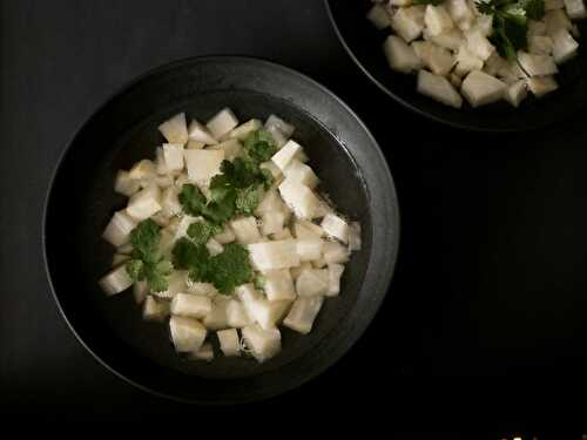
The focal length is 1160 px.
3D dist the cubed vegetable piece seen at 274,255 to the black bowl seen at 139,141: 0.099 m
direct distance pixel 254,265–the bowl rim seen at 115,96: 0.115 m
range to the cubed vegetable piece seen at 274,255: 0.604 m
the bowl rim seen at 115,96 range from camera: 0.611 m
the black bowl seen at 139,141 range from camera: 0.631 m
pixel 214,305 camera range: 0.611 m
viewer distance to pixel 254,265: 0.609 m
